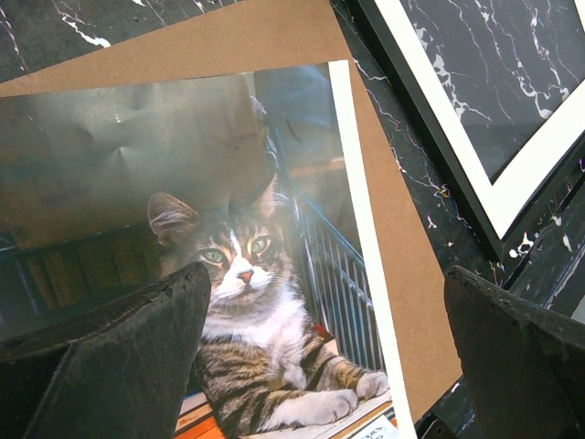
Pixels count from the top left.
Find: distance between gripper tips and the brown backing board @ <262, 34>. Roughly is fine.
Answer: Roughly 22 cm.
